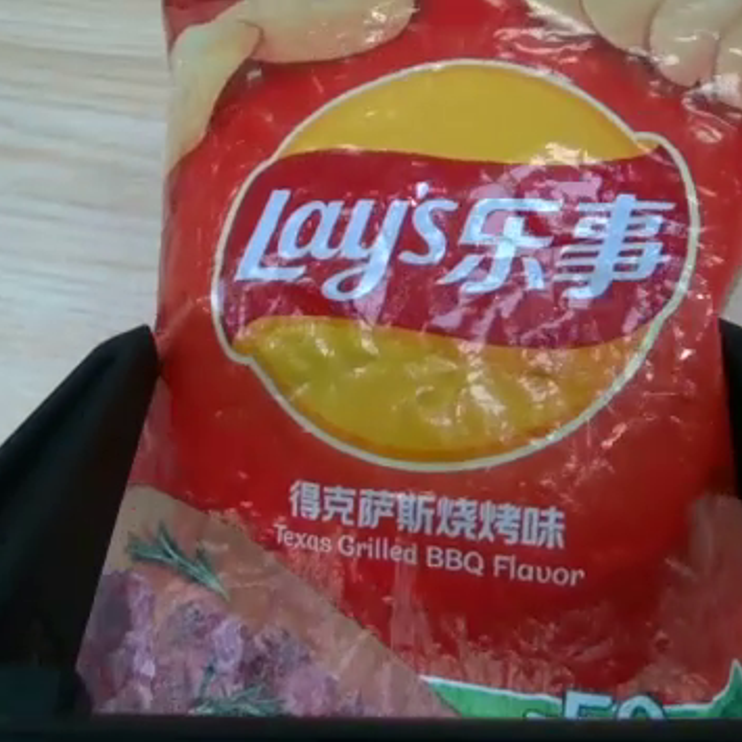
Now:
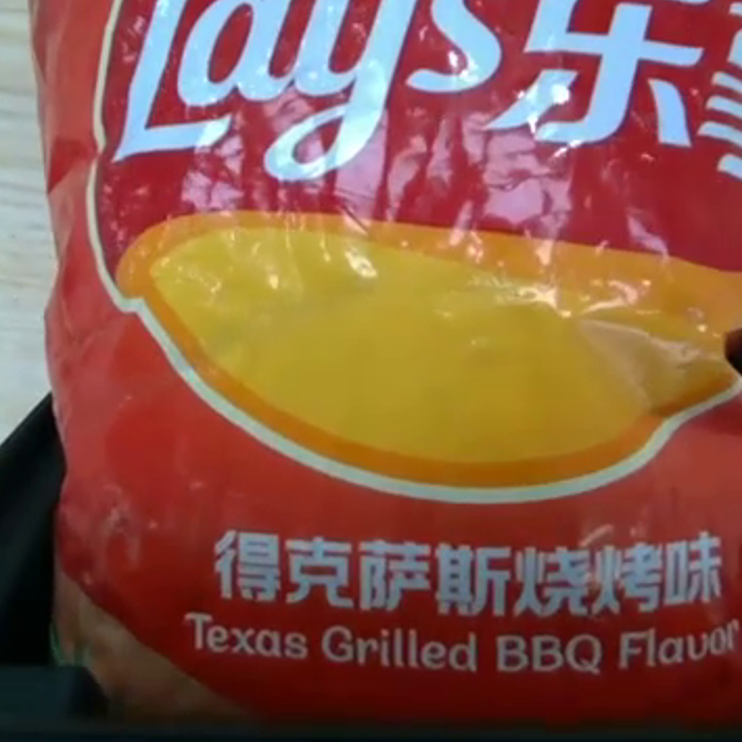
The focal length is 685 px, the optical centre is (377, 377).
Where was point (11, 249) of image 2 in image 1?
[48, 326]
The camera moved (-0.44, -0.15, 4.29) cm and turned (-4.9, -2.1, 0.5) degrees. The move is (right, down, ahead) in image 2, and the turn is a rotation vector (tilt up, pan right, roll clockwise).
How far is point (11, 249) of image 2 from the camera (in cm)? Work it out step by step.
Same point in image 1: (48, 326)
Lens distortion: small
Without the rotation = (48, 326) rotated by (4.9, 2.1, -0.5) degrees = (75, 271)
Disparity in x = 75 - 11 = 64 px
Pixels from centre = 75 - 377 = -302 px
Depth = (focal length · move right - pixels from centre · move ahead) / disparity = (685 · (-0.44) - (-302) · 4.29) / 64 = (-301.4 - (-1295.58)) / 64 = 994.18 / 64 = 15.5 cm
